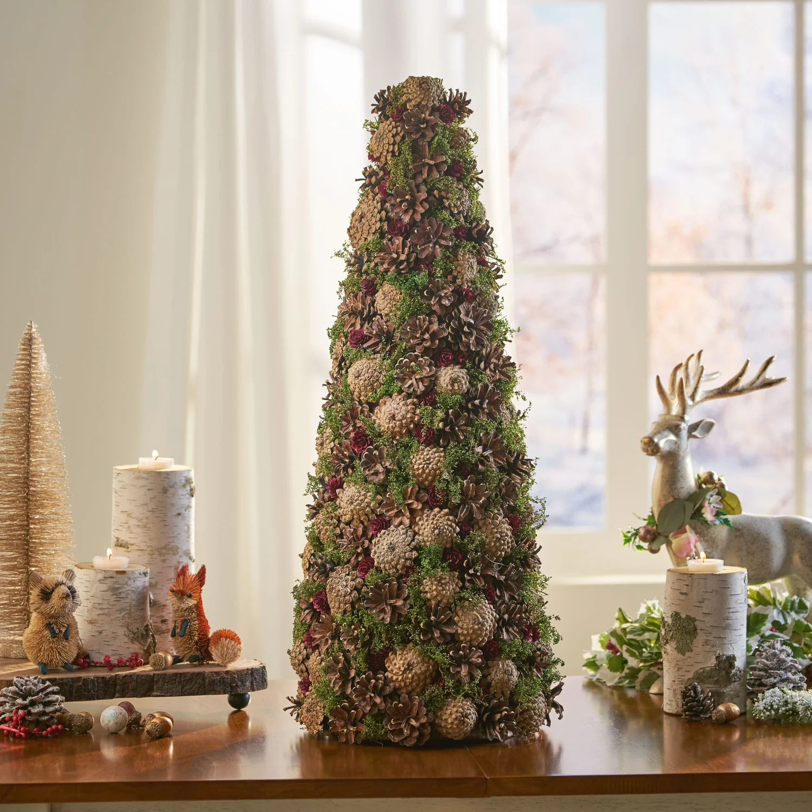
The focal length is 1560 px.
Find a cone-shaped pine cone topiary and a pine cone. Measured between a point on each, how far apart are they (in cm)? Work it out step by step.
Cone-shaped pine cone topiary: pixel (420, 461), depth ≈ 149.2 cm
Pine cone: pixel (776, 668), depth ≈ 162.9 cm
Difference in the image plane ≈ 43.3 cm
Depth difference = 162.9 − 149.2 = 13.7 cm
Total distance = √(difference in the image plane² + depth difference²) = √(43.3² + 13.7²) = 45.4 cm
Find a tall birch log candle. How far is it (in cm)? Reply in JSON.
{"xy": [156, 529], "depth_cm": 161.0}
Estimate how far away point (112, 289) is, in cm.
215.6
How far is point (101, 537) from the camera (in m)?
2.14
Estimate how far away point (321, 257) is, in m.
2.11
